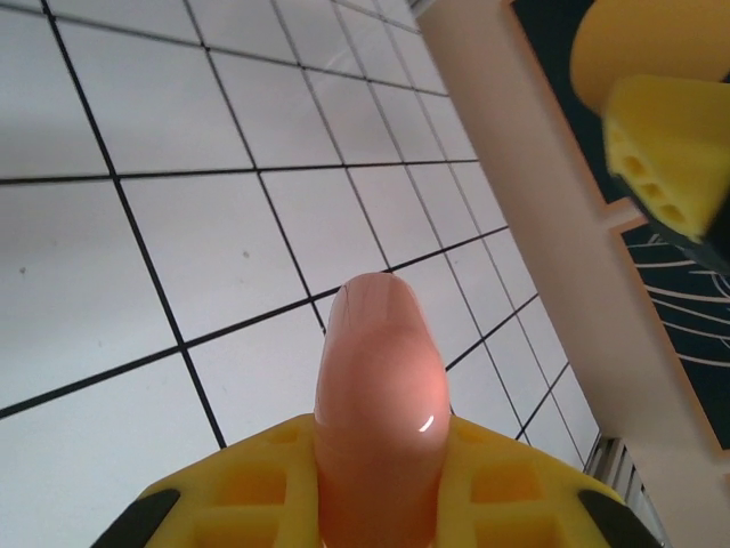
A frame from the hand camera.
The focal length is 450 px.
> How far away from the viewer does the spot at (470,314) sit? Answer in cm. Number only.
46.5
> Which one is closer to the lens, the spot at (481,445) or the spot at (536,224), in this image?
spot at (481,445)
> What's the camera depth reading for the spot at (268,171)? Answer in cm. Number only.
33.2
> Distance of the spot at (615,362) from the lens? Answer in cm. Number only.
63.1
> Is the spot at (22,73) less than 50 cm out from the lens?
yes
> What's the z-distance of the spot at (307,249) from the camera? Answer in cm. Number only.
33.0
